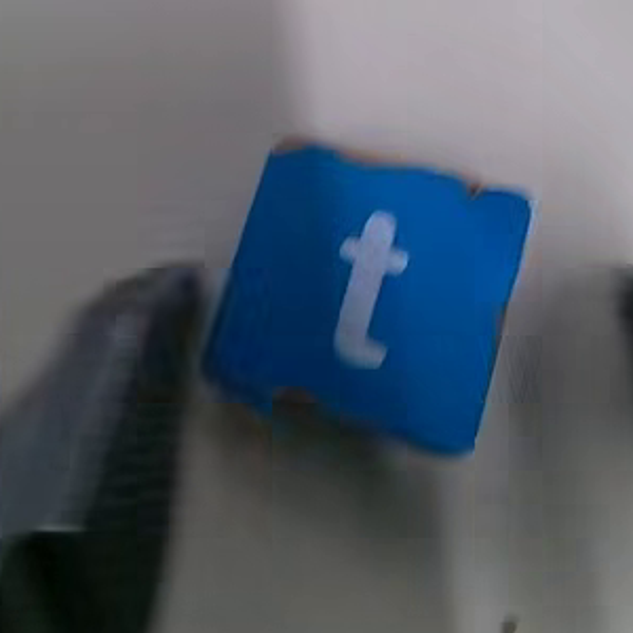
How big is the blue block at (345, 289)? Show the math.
Real size ~ 3.2 cm
Opposite edges: (235, 262), (499, 328)
Size in pixels = sqrt((499 - 235)**2 + (328 - 262)**2) = 272 px
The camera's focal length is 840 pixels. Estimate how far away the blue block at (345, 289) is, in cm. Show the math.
Depth = focal length * real size / size in pixels = 840 * 3.2 / 272 = 9.9 cm
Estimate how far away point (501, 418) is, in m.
0.105
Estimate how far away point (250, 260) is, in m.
0.100
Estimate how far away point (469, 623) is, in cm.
9.8
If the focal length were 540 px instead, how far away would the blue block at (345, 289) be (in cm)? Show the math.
Depth = focal length * real size / size in pixels = 540 * 3.2 / 272 = 6.4 cm
